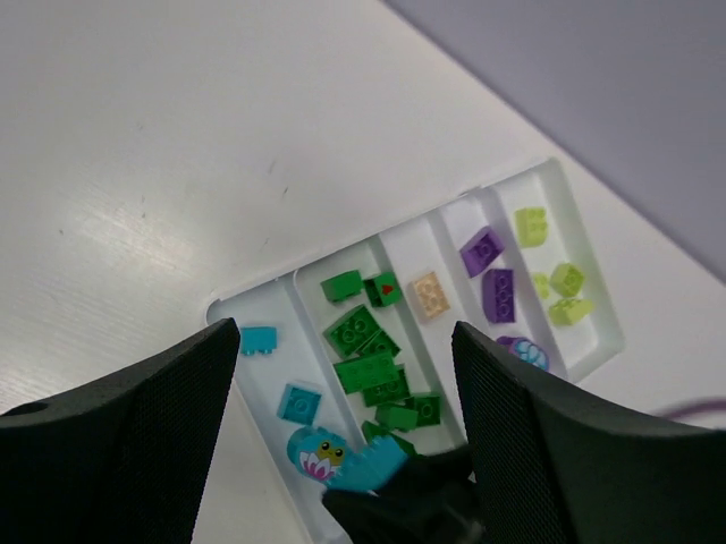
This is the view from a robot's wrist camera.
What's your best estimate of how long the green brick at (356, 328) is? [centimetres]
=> Around 5.0 centimetres.
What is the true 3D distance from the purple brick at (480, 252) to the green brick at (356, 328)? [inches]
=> Around 6.8 inches.
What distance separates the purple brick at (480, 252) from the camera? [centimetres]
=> Around 50.5 centimetres.
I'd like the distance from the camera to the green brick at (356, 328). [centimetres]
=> Around 44.0 centimetres.
